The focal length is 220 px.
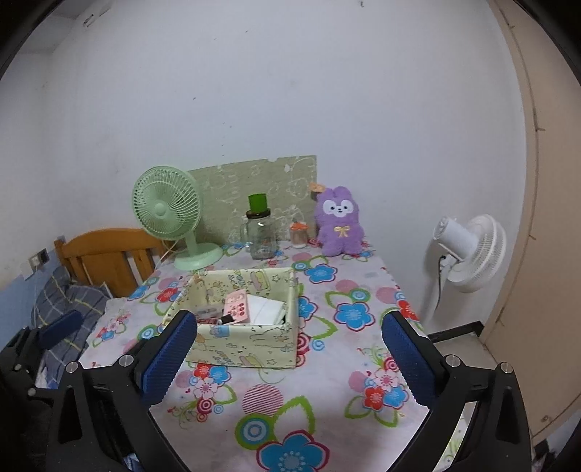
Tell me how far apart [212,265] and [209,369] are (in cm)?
38.2

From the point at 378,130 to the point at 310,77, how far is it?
0.28 m

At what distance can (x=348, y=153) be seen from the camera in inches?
25.89

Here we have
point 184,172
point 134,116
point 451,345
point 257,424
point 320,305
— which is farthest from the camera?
point 451,345

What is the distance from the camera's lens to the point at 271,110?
0.61 meters

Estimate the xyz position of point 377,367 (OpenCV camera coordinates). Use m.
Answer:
(0.135, 0.182, 0.289)

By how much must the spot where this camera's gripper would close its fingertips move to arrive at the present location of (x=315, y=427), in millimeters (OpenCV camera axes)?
(33, 190, 87)

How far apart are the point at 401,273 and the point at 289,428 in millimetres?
775

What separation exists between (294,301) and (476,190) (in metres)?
0.91

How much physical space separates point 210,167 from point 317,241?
0.44 metres

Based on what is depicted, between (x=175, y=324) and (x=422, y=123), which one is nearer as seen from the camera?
(x=175, y=324)

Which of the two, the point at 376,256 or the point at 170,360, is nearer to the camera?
the point at 170,360

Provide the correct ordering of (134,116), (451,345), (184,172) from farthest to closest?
(451,345)
(134,116)
(184,172)

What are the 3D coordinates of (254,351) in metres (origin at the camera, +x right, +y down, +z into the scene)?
(-0.049, 0.145, 0.290)

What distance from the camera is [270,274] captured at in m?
0.41

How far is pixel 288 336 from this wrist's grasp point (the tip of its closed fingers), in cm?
16.5

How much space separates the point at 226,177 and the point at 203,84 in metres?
0.35

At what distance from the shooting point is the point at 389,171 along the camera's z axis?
0.67 metres

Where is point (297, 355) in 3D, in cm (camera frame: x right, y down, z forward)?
(1.5, 17.3, 33.5)

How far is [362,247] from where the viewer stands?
673mm

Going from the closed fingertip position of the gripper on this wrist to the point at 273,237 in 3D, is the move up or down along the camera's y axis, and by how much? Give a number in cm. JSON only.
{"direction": "up", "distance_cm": 7.1}

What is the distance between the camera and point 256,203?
60.6cm

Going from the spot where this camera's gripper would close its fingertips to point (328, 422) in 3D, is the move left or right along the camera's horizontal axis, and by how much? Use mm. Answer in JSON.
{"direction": "right", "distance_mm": 49}

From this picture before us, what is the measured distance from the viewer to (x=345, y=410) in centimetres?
23.5

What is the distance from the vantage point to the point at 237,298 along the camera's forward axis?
37.0 cm

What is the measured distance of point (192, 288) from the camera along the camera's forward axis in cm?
38.5

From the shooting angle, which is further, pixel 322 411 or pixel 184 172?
pixel 184 172
